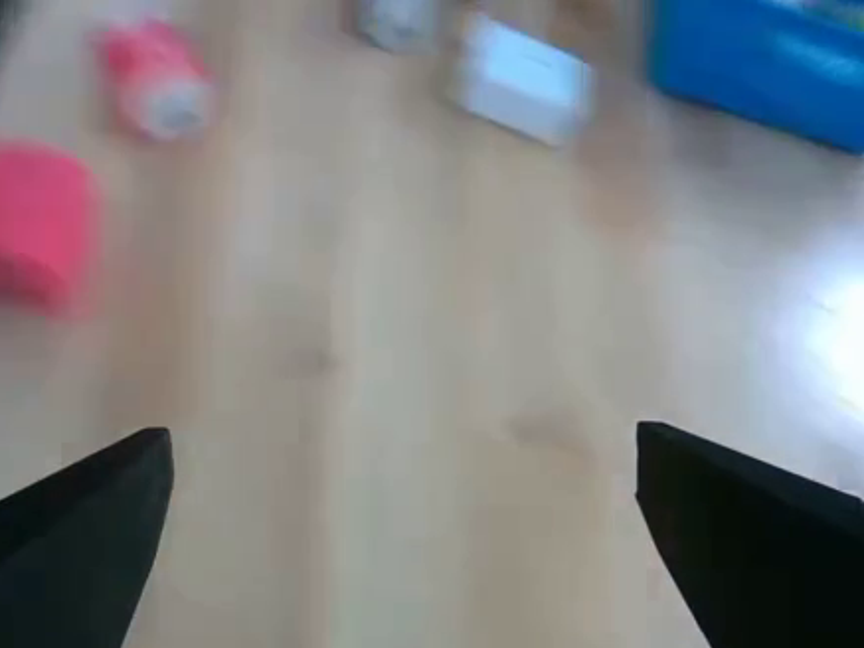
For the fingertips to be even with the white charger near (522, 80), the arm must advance 18.8 cm.
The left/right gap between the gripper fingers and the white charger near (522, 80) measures 5.6 cm right.
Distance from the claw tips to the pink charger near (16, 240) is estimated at 13.5 cm.
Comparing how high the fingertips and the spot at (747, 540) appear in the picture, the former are higher.
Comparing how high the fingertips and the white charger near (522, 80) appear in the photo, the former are lower.
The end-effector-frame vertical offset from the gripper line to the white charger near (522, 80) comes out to 6.7 cm up.
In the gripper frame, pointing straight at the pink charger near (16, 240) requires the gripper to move up.
